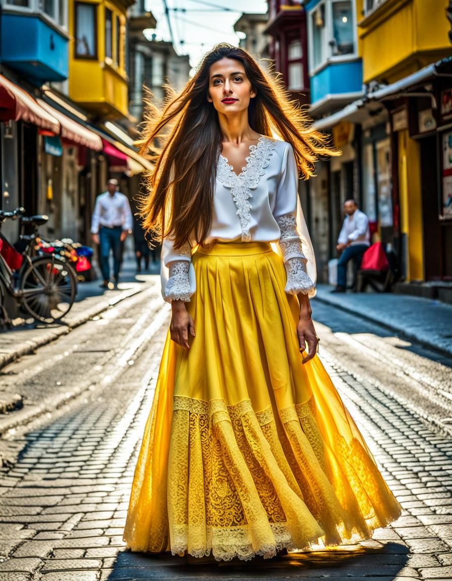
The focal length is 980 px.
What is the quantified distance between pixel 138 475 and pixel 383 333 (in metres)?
8.56

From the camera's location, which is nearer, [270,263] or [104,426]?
[270,263]

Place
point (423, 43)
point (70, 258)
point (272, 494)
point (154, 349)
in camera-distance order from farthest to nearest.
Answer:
point (423, 43) > point (70, 258) > point (154, 349) > point (272, 494)

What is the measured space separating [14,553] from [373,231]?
18.7 meters

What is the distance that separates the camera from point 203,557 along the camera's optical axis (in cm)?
360

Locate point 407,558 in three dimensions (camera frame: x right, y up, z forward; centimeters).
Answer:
(69, -102, 370)

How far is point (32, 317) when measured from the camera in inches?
515

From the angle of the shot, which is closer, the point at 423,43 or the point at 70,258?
the point at 70,258

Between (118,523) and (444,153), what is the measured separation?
13610mm

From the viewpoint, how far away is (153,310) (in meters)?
15.1

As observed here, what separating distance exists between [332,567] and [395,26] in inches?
650

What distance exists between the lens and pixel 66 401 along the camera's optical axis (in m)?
7.75

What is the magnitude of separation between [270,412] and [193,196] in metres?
0.89

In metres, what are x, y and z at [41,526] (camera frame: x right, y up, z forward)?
(-0.84, -1.07, 4.43)

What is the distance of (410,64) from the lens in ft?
59.5

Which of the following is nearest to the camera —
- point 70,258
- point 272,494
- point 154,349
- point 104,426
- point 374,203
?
point 272,494

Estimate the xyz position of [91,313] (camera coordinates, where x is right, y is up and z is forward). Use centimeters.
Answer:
(-195, -34, 1419)

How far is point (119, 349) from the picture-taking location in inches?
423

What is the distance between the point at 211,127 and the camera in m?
3.96

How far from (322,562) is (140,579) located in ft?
2.25

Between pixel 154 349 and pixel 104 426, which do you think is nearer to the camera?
pixel 104 426

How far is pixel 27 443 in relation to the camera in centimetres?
630

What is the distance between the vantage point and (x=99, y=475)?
536cm
